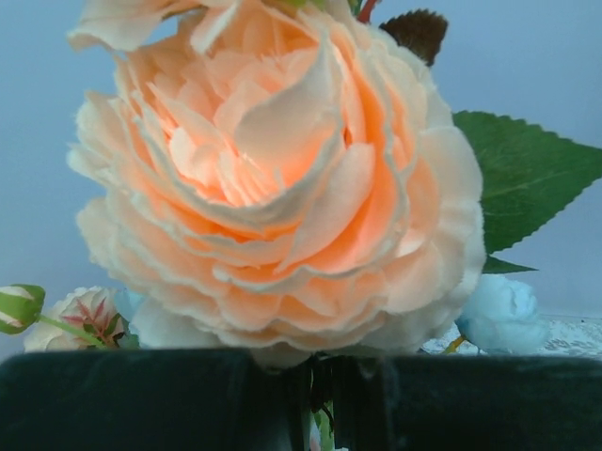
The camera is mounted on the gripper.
Which object lies further away from the lens, point (355, 262) or point (78, 246)?
Options: point (78, 246) | point (355, 262)
point (78, 246)
From where this photo was taken, how far away is point (140, 194)?
Options: 8.0 in | 4.8 in | 2.8 in
2.8 in
quick q: point (577, 377) farther from cam than point (517, 92)?
Options: Yes | No
No
Estimate the true distance between point (517, 92) and point (78, 246).
Options: 45.0 in | 9.6 in | 20.8 in
20.8 in
dist point (355, 262) to point (109, 381)?
Options: 1.1 in | 1.6 in
1.6 in
